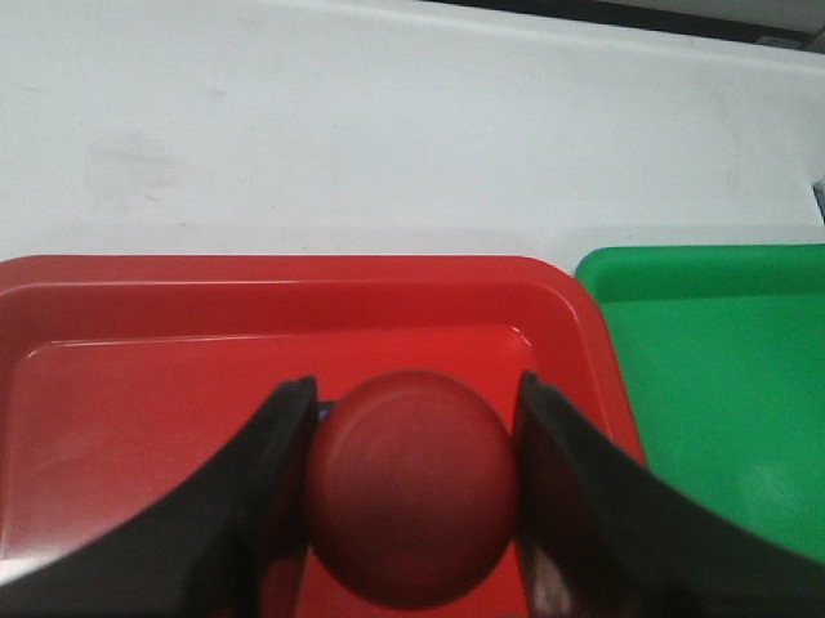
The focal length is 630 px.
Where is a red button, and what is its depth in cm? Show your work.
Position in the image: (414, 482)
Edge pixels: (306, 489), (517, 489)
Size in pixels = 517 - 306 = 211 px
Real size ≈ 3.3 cm
Depth = focal length × real size / size in pixels = 630 × 3.3 / 211 = 9.9 cm
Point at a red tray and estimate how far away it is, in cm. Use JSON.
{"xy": [138, 361], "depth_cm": 24.7}
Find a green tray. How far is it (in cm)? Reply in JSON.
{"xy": [717, 327], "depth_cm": 35.1}
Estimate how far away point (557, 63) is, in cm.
39.9
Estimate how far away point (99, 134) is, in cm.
28.5
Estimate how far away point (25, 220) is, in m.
0.26
